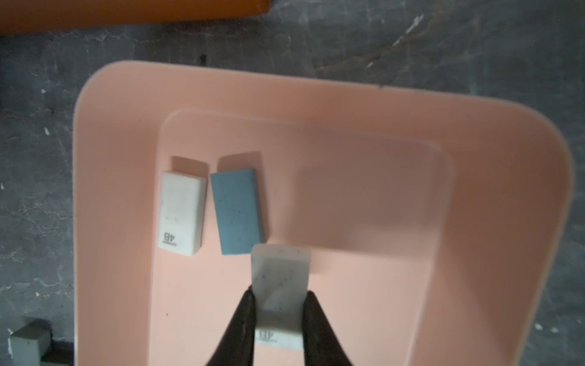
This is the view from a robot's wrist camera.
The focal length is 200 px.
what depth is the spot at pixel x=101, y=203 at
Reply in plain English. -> Measured from the camera, the spot at pixel x=101, y=203 is 10.0 centimeters away.
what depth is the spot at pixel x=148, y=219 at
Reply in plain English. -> Measured from the camera, the spot at pixel x=148, y=219 is 12.5 centimeters away.
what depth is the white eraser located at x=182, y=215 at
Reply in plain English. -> Measured from the camera, the white eraser located at x=182, y=215 is 12.3 centimeters away.
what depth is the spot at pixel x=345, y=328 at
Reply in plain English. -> Measured from the camera, the spot at pixel x=345, y=328 is 12.5 centimeters away.
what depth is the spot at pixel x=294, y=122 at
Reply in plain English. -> Measured from the camera, the spot at pixel x=294, y=122 is 11.7 centimeters away.
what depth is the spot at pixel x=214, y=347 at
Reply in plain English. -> Measured from the camera, the spot at pixel x=214, y=347 is 13.8 centimeters away.
